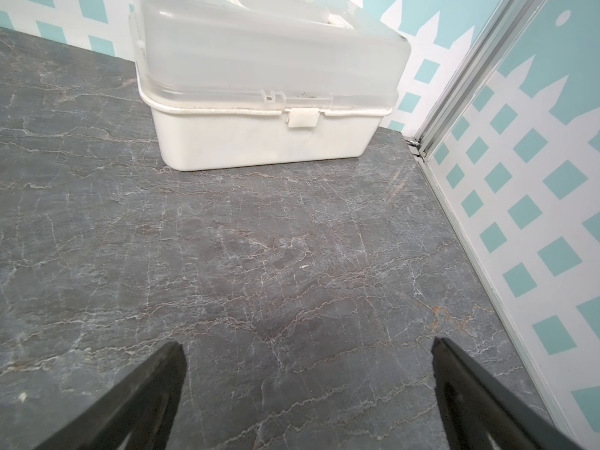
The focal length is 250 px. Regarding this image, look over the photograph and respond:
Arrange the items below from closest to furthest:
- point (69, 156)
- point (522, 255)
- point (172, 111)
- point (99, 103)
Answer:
point (172, 111) < point (69, 156) < point (99, 103) < point (522, 255)

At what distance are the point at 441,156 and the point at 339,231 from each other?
31.1cm

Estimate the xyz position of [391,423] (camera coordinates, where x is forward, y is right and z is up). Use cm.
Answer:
(16.8, 6.1, -12.1)

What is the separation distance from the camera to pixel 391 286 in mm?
236

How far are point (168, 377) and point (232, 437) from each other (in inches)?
3.26

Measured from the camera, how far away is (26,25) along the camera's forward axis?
343 millimetres

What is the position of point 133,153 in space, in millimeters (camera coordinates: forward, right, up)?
(251, -164, 66)

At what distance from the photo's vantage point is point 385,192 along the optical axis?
32.4 cm

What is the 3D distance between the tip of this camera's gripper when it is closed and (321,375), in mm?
92

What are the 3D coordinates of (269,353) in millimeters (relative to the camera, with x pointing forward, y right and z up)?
(174, -21, -81)

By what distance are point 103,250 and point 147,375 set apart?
0.507ft

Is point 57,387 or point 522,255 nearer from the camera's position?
point 57,387

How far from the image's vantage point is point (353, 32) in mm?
225

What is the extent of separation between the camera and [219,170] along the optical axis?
0.878 feet

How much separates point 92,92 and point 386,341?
393mm

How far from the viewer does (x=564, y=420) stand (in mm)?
251

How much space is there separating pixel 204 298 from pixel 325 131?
0.203 meters

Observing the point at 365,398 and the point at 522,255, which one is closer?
the point at 365,398

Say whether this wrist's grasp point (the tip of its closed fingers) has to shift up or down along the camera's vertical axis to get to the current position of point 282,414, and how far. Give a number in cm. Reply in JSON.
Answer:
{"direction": "down", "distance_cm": 5.9}

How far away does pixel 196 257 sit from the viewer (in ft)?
0.665

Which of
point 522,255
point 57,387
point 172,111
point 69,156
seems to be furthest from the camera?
point 522,255

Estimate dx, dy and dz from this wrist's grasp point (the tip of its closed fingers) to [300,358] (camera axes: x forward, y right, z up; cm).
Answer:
(8.1, -0.2, -3.8)

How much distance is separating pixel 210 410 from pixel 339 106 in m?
0.263

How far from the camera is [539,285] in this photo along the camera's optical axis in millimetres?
288

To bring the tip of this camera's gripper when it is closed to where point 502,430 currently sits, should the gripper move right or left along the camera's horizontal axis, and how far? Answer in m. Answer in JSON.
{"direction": "right", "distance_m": 0.045}

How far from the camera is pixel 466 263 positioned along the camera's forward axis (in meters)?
0.285

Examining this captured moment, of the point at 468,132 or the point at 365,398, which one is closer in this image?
the point at 365,398
